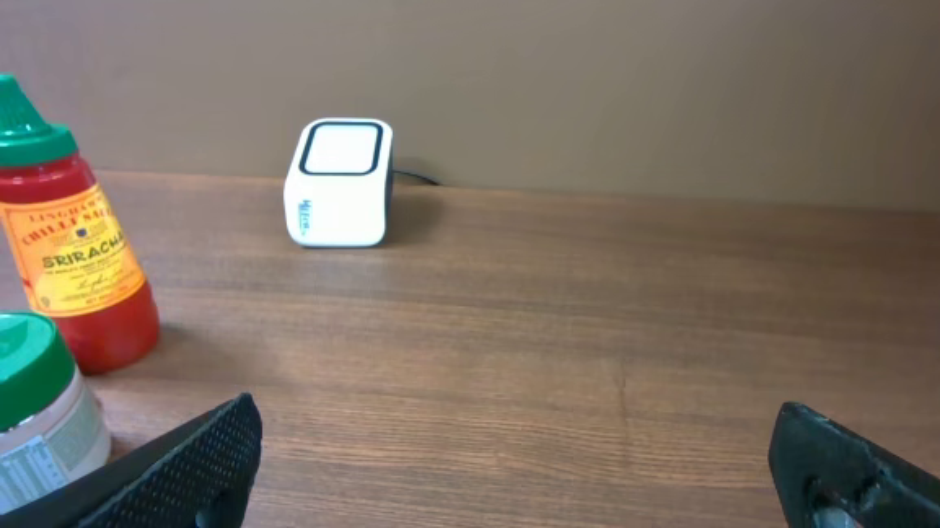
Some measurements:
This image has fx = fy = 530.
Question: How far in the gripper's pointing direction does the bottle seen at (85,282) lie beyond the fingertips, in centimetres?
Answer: 19.6

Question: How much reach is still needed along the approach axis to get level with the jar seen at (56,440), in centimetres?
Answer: 10.9

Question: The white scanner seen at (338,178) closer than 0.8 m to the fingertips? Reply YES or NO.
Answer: YES

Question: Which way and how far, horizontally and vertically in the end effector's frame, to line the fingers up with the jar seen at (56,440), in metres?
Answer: 0.216 to the left, then 0.119 down

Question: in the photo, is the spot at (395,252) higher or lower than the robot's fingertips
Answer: higher

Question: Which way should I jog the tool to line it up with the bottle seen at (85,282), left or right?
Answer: left

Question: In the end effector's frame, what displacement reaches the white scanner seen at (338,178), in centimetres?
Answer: 16.5 to the left, then 8.3 down, then 38.4 forward

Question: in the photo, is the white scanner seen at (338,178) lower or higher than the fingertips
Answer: higher

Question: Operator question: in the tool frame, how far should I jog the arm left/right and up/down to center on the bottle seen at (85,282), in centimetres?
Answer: 25.7 to the left, then 8.5 down

